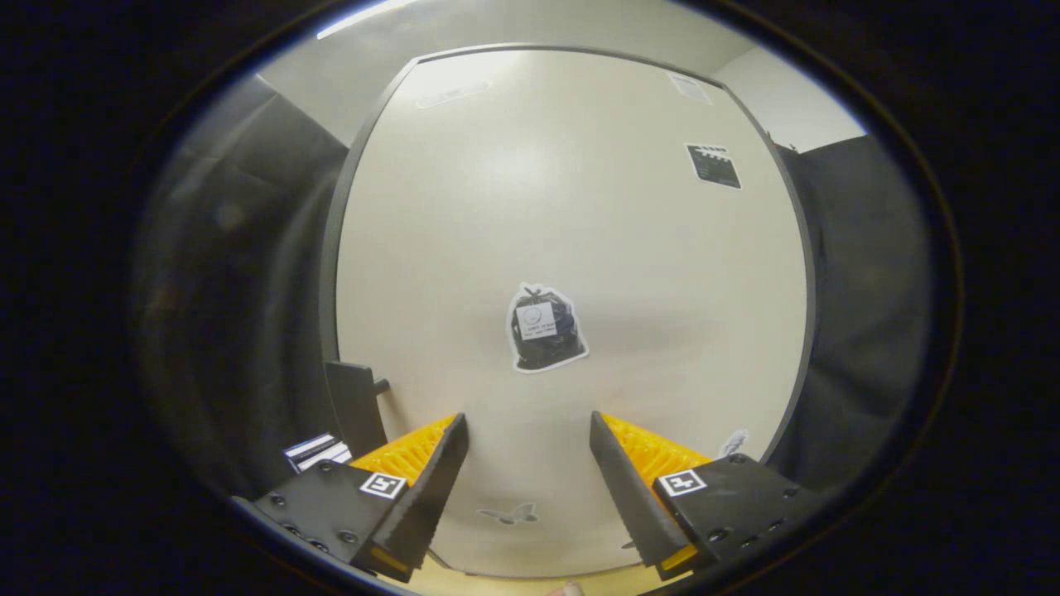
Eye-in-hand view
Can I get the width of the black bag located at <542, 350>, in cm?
3.7cm
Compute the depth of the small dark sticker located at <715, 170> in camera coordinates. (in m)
It's 0.156m away.
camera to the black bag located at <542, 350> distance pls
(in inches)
About 6.2in.
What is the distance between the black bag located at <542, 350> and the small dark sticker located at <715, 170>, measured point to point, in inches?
Approximately 8.3in.
